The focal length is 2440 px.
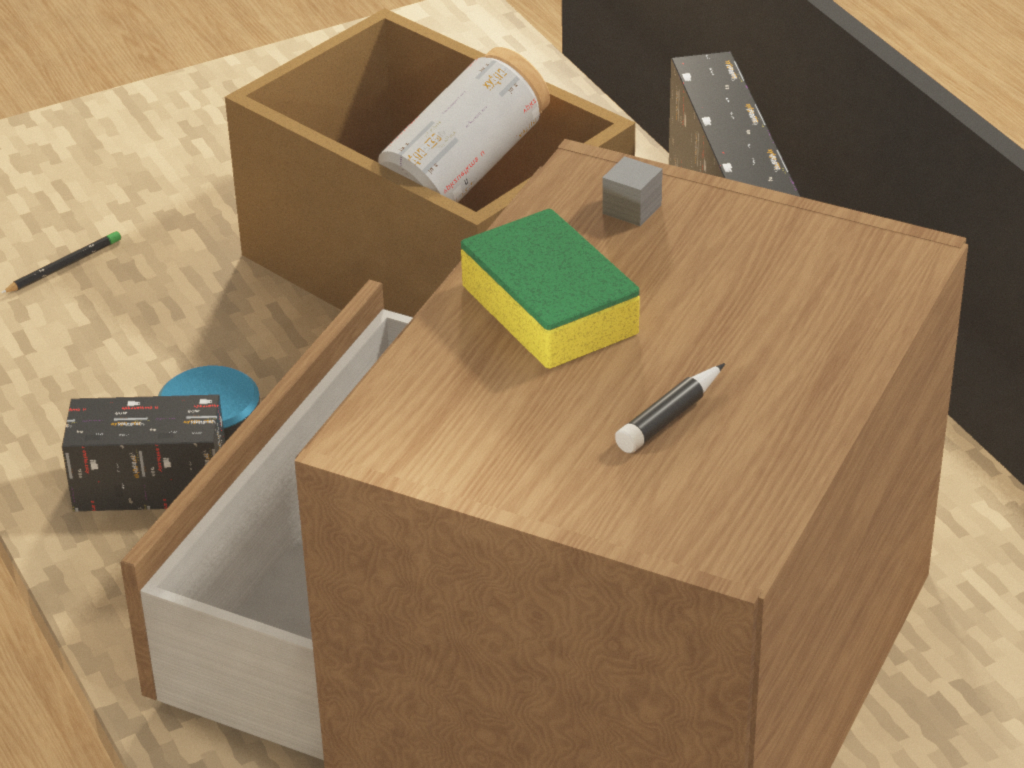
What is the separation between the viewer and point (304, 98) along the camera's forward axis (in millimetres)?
2195

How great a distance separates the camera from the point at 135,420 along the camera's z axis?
1947mm

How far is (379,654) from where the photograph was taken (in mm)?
1603

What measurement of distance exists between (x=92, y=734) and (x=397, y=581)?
4.975 feet

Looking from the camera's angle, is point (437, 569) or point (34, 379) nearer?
point (437, 569)

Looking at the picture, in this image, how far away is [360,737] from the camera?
1.665 meters

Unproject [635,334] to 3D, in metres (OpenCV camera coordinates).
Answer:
(0.082, -0.033, 1.619)

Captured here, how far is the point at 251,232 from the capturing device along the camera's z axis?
7.251 feet

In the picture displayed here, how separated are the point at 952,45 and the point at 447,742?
9.202 ft

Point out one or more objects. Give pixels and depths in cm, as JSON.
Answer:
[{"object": "marker", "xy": [665, 410], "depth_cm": 153.7}, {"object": "jar", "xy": [470, 124], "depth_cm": 203.6}]

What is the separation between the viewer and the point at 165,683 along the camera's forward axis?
1.768 m

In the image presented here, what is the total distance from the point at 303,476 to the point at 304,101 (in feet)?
2.414

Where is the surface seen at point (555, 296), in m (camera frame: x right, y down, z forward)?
(0.028, -0.057, 1.594)

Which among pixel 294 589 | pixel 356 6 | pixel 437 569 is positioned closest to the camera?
pixel 437 569

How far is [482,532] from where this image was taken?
1489 millimetres

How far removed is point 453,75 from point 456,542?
0.796 meters

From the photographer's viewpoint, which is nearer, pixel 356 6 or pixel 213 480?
pixel 213 480

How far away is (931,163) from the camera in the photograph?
2126mm
